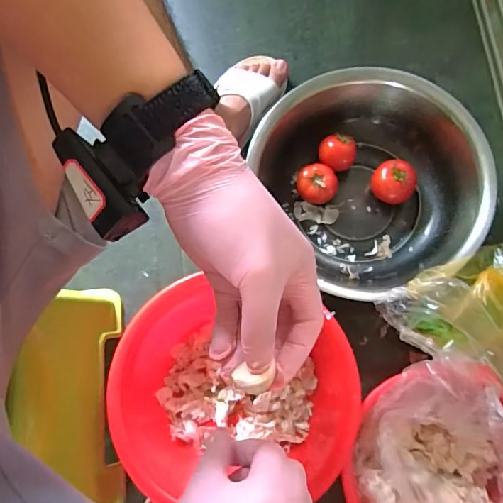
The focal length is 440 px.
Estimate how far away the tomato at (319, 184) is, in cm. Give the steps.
Edge pixels: (295, 184), (338, 184)
Actual size: about 7.5 cm
Apparent size = 338 - 295 = 43 px
Depth = focal length * actual size / apparent size = 440 * 7.5 / 43 = 76.7 cm
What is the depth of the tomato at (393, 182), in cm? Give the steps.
Edge pixels: (370, 182), (416, 182)
Actual size: about 8.0 cm
Apparent size = 416 - 370 = 46 px
Depth = focal length * actual size / apparent size = 440 * 8.0 / 46 = 76.5 cm
